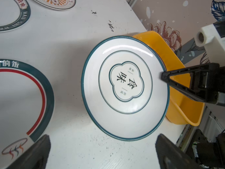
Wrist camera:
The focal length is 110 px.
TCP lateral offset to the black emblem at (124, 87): 45 millimeters right
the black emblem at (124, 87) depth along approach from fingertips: 120 millimeters
